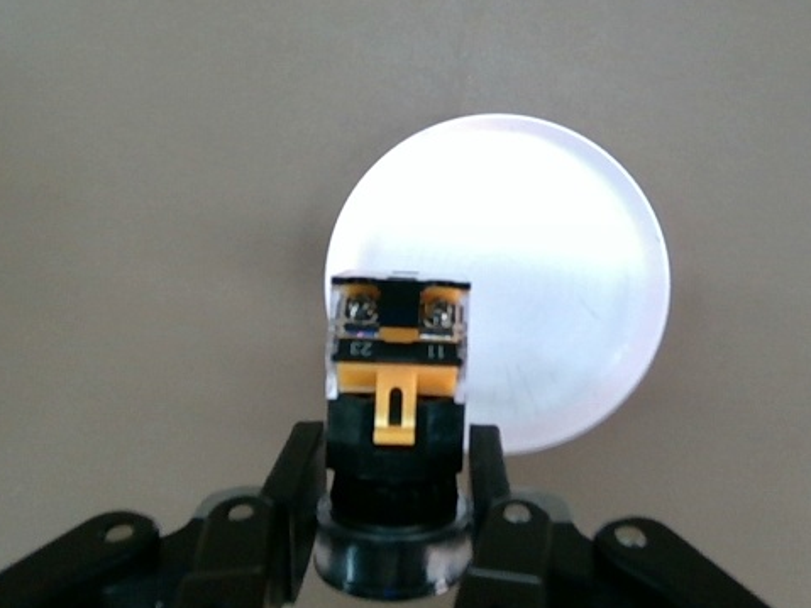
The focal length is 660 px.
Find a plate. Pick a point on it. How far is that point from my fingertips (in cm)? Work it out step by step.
Where the fingertips would meet: at (399, 464), depth ~ 16.4 cm
Plate: at (503, 202), depth ~ 35.3 cm
Forward = object depth - fingertip depth = 35.3 - 16.4 = 18.9 cm
Right of the fingertips ~ 4.3 cm
Down from the fingertips ~ -7.3 cm
Total distance = sqrt(forward**2 + right**2 + down**2) = sqrt(18.9**2 + 4.3**2 + (-7.3)**2) = 20.7 cm
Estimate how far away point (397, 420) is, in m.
0.13
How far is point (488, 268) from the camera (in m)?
0.36
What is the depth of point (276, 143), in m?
0.37
